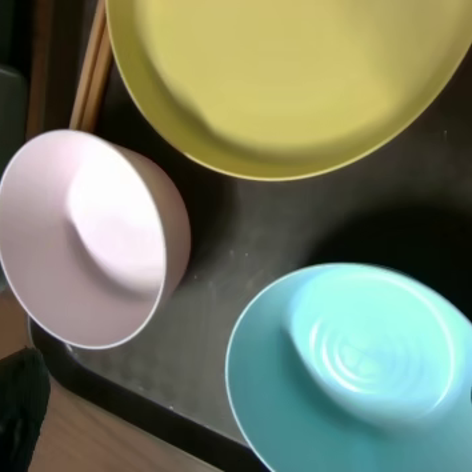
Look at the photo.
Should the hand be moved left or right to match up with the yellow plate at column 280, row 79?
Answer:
right
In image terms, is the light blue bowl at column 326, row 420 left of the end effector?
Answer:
no
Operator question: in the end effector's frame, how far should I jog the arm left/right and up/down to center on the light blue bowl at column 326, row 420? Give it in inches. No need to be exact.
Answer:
1 inch right, 5 inches down
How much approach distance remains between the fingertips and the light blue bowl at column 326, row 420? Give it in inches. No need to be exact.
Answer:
about 4 inches
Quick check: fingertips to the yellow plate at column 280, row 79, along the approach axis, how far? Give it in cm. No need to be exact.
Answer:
about 16 centimeters
